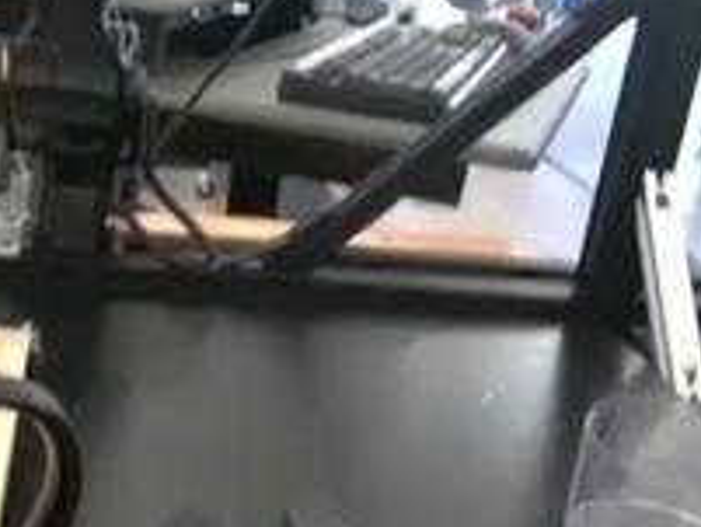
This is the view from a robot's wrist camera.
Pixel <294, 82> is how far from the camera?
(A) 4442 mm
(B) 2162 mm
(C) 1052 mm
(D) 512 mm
(C)
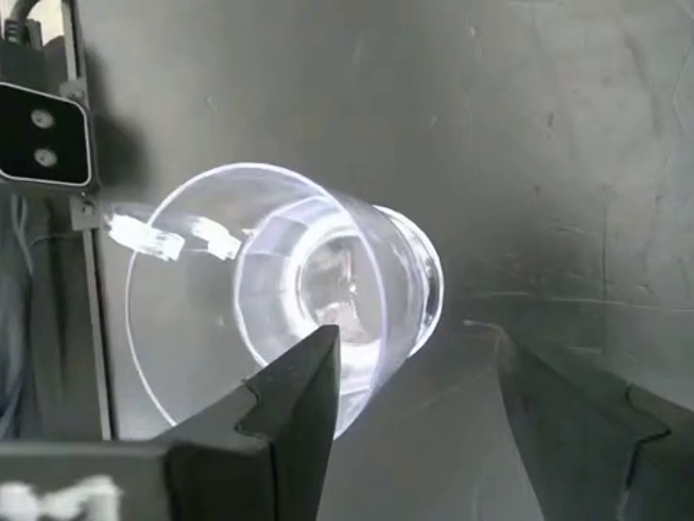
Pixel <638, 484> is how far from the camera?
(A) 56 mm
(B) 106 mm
(A)
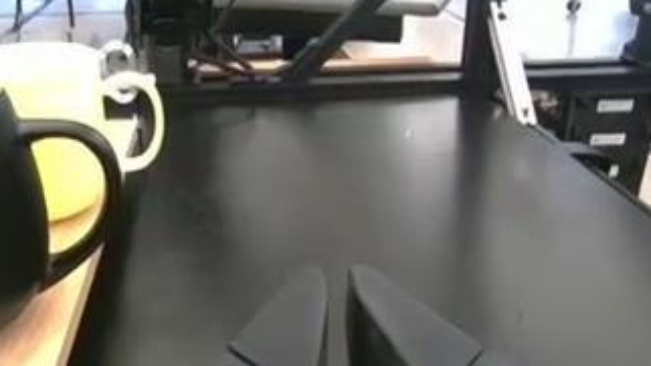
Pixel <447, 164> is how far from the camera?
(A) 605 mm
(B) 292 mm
(A)
